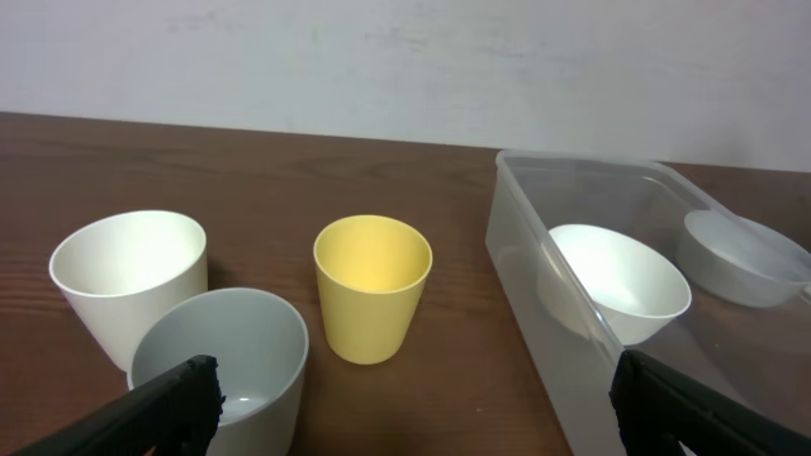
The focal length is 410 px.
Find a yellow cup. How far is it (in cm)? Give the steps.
Pixel: (373, 253)
Edges: (373, 215), (373, 362)
Apparent size = 362 − 215 = 147 px
Actual size ≈ 10.2 cm
Distance from the camera = focal length × actual size / apparent size = 410 × 10.2 / 147 = 28.4 cm
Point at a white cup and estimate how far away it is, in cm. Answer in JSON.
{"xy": [128, 264], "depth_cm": 26.6}
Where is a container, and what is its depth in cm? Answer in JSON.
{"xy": [733, 343], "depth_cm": 32.4}
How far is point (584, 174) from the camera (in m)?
0.40
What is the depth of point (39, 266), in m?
0.32
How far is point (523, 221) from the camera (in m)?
0.30
